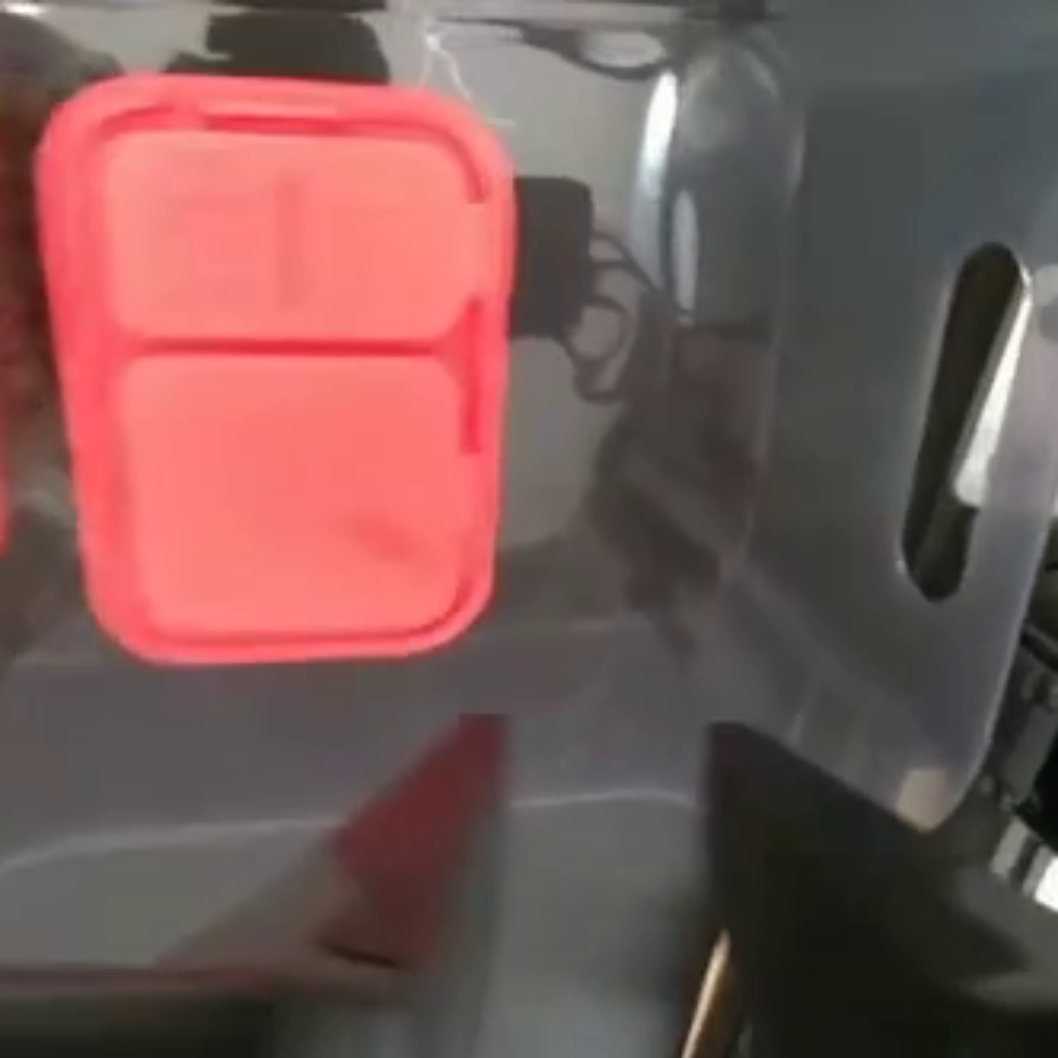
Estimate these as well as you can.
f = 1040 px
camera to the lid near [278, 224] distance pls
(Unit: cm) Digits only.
10.9
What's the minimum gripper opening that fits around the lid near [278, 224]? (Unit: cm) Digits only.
4.9
